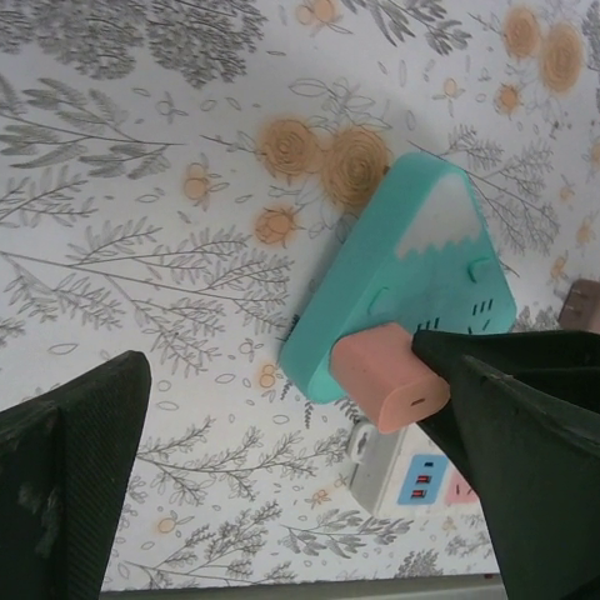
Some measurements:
**Which thirds line could the teal socket block seen at column 416, row 265 reach without crossing the centre of the frame: right or left?**
right

**To tow the teal socket block seen at column 416, row 265 toward the nearer side edge of the picture, do you pull it left?**
no

**Sorting the teal socket block seen at column 416, row 265 and the pink block seen at column 378, row 369 by pixel row counted from the top, largest first, which ends up first in the list: the teal socket block seen at column 416, row 265 or the pink block seen at column 378, row 369?**
the pink block

**If rows were numbered upward starting from the bottom edge, which of the teal socket block seen at column 416, row 265 or the pink block seen at column 378, row 369 would be in a lower-numbered row?**
the pink block

